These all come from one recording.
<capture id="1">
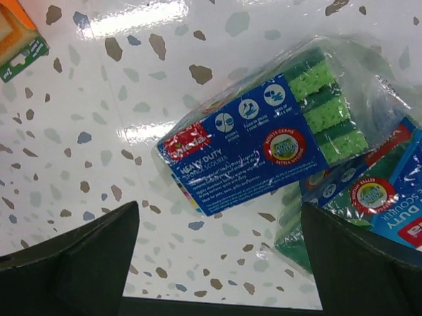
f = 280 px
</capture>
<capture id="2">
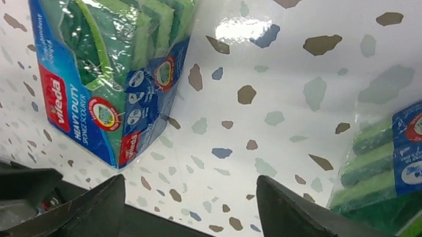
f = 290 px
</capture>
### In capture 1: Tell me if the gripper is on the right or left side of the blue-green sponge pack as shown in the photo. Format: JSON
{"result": "left"}

